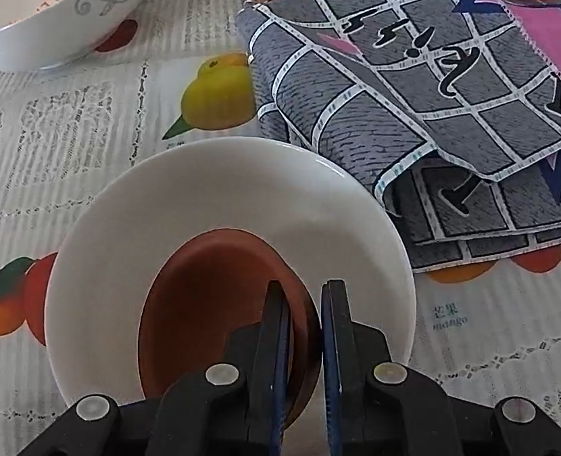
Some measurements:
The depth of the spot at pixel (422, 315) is 17.5 cm.
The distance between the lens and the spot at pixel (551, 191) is 17.8 cm.
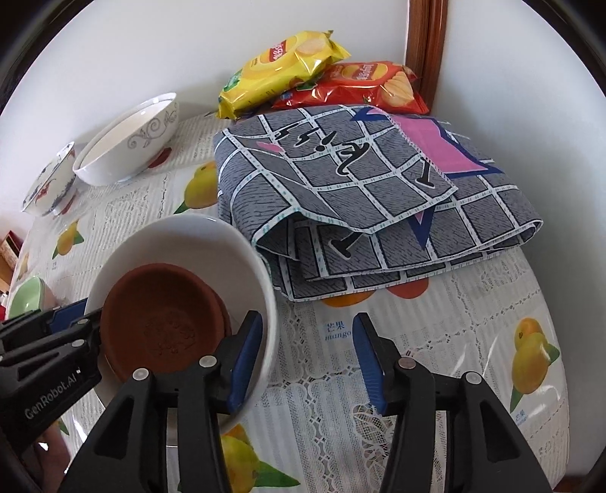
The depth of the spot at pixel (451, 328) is 13.6 cm.
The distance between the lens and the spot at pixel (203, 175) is 22.0 cm.
